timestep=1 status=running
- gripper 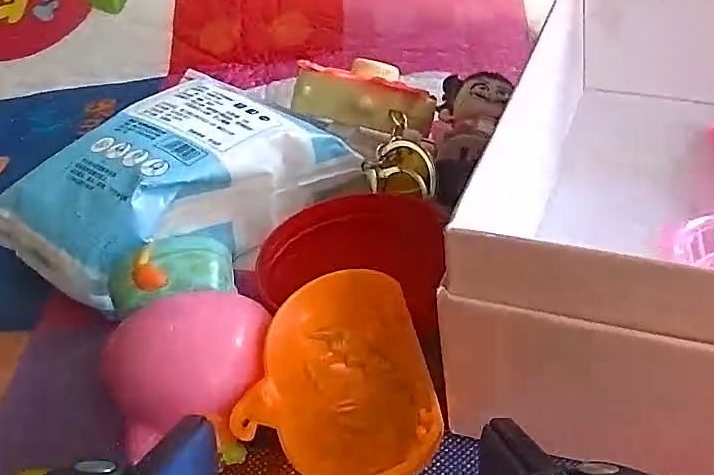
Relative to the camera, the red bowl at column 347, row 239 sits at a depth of 0.242 metres.
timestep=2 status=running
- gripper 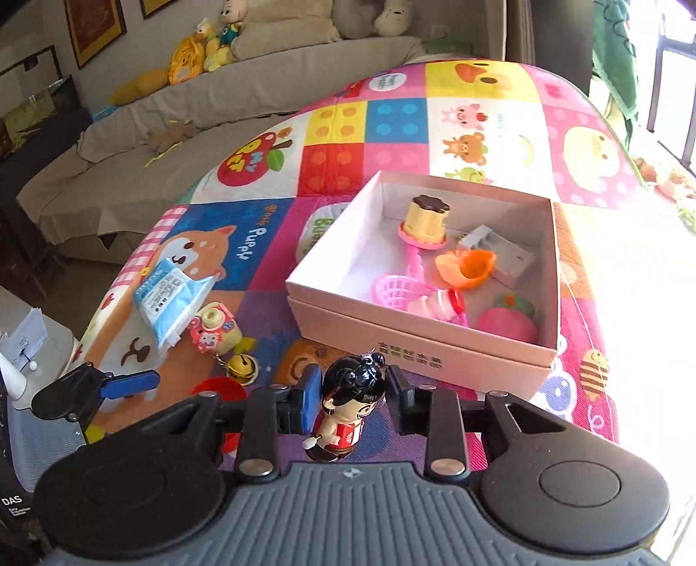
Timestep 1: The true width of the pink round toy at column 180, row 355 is 0.048 metres.
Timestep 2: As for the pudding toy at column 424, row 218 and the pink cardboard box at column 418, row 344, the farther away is the pudding toy.
